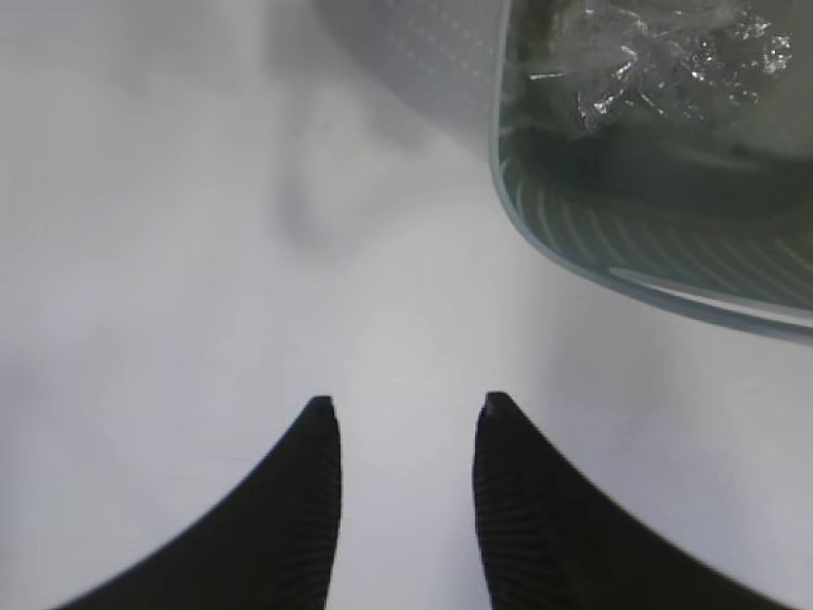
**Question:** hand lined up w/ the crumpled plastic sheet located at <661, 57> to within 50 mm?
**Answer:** no

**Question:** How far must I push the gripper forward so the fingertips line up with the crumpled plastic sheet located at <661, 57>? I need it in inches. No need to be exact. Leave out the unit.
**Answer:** 5

